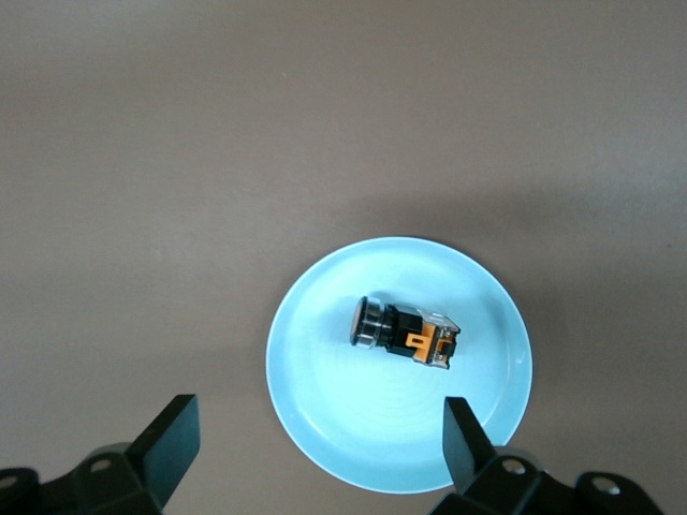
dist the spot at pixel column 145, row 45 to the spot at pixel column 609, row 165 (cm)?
Just about 34.5 cm.
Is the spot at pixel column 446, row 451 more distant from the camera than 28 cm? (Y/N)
N
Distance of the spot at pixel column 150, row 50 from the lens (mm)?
It's about 308 mm away.
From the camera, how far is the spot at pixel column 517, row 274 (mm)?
The spot at pixel column 517, row 274 sits about 295 mm away.
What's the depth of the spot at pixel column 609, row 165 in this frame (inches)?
The camera is 11.1 in from the spot at pixel column 609, row 165.
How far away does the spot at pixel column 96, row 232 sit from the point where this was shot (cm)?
Roughly 32.5 cm from the viewpoint.
